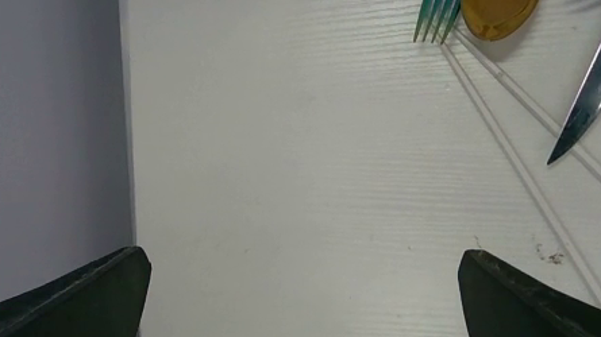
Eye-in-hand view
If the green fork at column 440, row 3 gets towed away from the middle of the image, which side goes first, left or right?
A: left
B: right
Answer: B
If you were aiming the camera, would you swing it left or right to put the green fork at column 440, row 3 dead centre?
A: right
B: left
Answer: A
